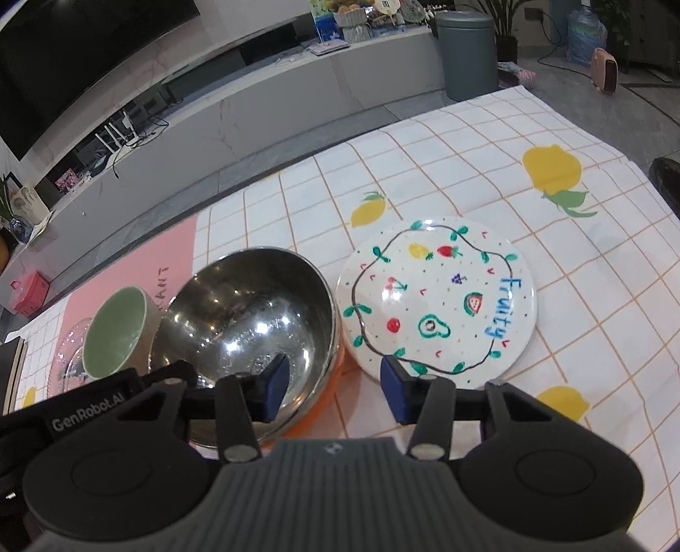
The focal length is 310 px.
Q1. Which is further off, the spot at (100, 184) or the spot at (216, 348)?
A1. The spot at (100, 184).

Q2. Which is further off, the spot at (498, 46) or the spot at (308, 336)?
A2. The spot at (498, 46).

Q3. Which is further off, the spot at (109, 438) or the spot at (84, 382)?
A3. The spot at (84, 382).

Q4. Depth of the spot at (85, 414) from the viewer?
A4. Approx. 3.1 inches.

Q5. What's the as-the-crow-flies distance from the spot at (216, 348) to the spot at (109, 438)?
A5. Approx. 5.8 inches.

